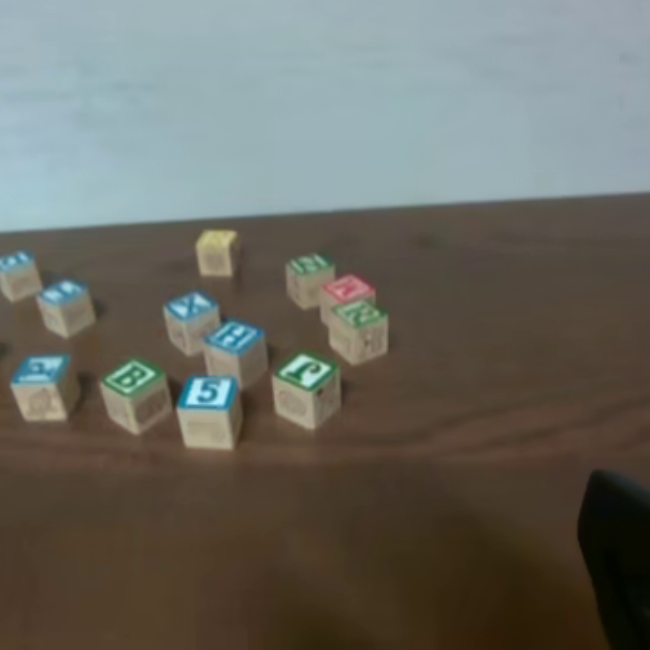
<question>How wide should I open the fingers to get around the block seen at (136, 390), in cm? A rough figure will do.</question>
<answer>4 cm</answer>
<question>Let me know the depth of the block seen at (136, 390). Report lengths in cm. A rough figure will do.</question>
<answer>34 cm</answer>
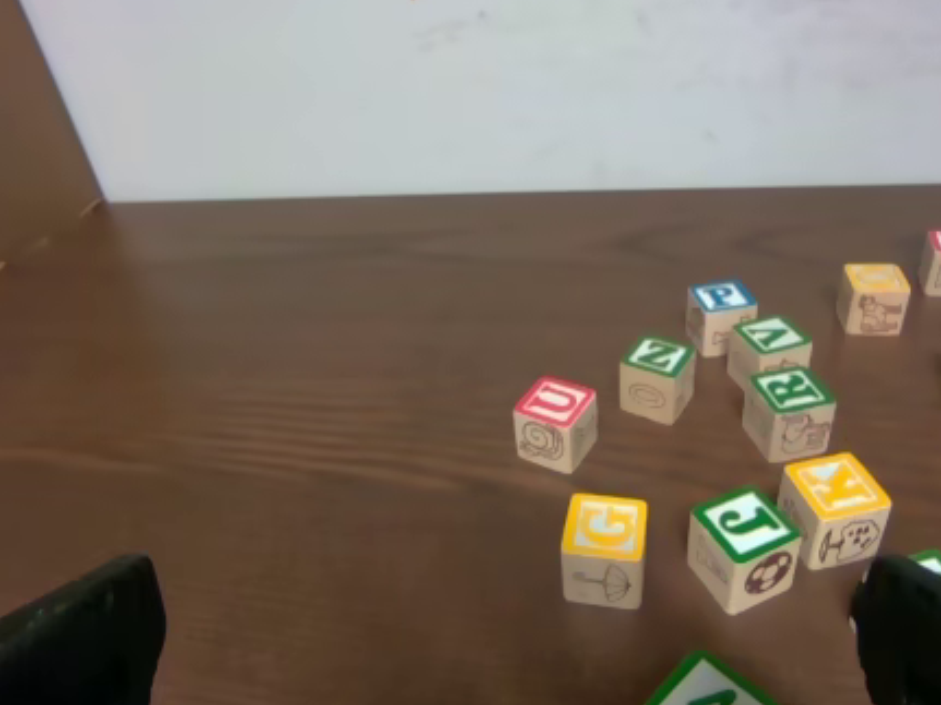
<question>Let me know the depth of the block seen at (743, 533). Report lengths in cm. A rough figure will do.</question>
<answer>26 cm</answer>
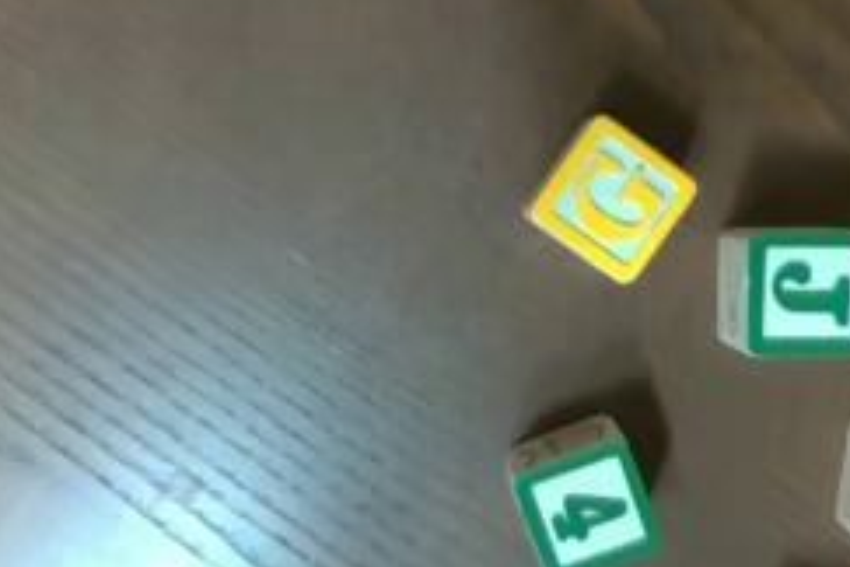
<question>Let me know the depth of the yellow block seen at (610, 201). Report lengths in cm. A rough figure will do.</question>
<answer>27 cm</answer>
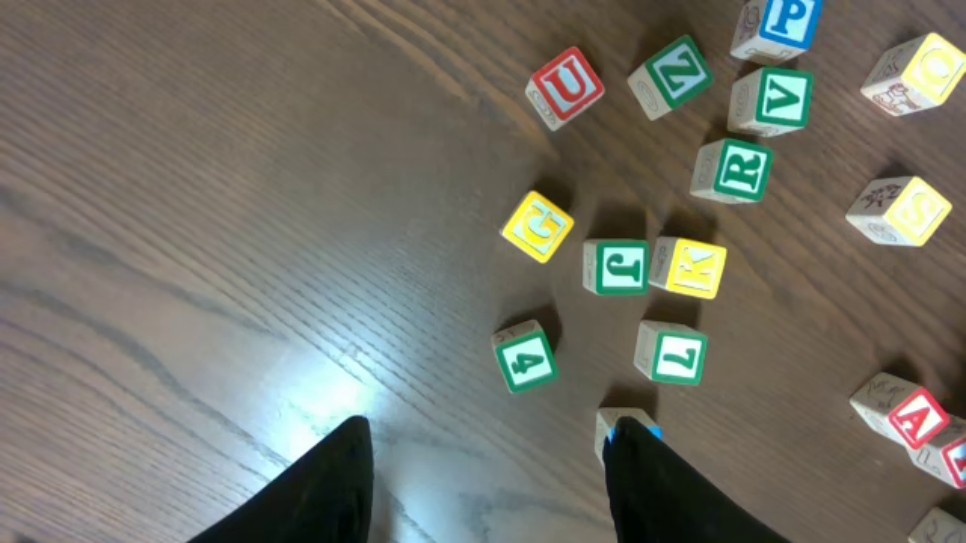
<question>Let me know the depth of the yellow block seen at (538, 227). Report lengths in cm. A rough figure will do.</question>
<answer>27 cm</answer>
